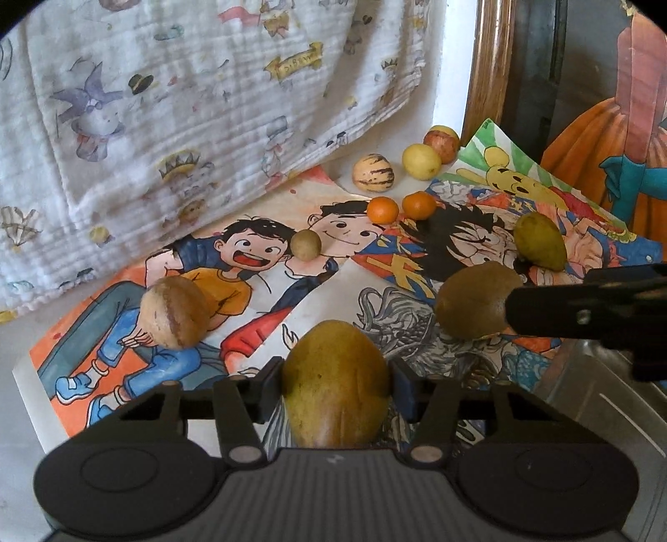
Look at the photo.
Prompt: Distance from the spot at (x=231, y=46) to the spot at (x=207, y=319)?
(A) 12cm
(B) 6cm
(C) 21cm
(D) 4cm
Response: (C) 21cm

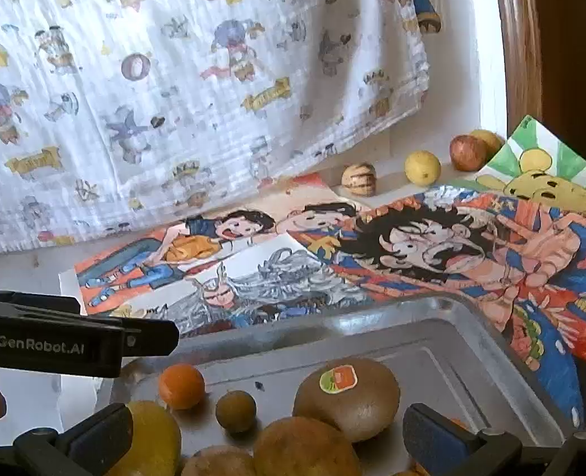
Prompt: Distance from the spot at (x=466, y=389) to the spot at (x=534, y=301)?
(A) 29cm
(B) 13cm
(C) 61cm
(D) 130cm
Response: (B) 13cm

